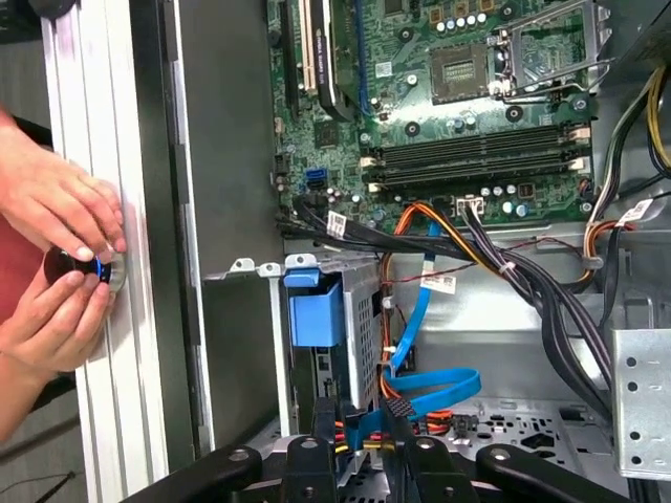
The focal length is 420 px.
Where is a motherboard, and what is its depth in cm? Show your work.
Location: (402, 105)
Edge pixels: (275, 115), (591, 115)
Apparent span = 591 − 275 = 316 px
Real span ≈ 24.7 cm
Depth = focal length × real span / apparent span = 420 × 24.7 / 316 = 32.8 cm
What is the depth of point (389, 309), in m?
0.29
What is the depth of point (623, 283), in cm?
23.9
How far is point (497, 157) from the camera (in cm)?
30.8
